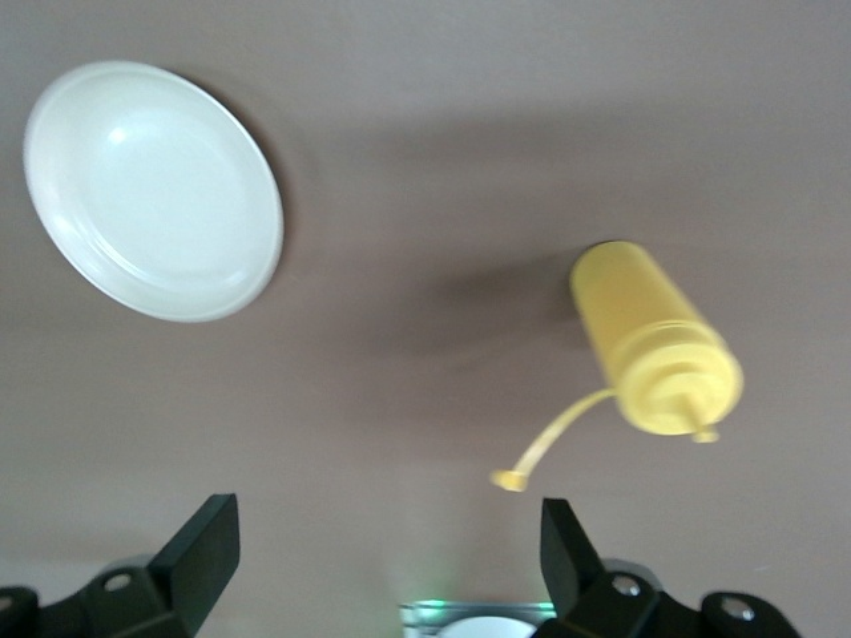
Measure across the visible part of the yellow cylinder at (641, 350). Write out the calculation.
Physical span: about 6.1 cm
Endpoints: (606, 374), (698, 313)
Apparent span = sqrt((698 - 606)^2 + (374 - 313)^2) = 110 px
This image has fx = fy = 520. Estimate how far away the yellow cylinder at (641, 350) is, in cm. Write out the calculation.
Depth = focal length * physical span / apparent span = 520 * 6.1 / 110 = 28.8 cm
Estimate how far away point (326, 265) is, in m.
0.437
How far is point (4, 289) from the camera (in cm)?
47.5
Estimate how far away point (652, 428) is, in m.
0.287
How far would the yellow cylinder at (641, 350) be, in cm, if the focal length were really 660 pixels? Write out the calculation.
Depth = focal length * physical span / apparent span = 660 * 6.1 / 110 = 36.6 cm
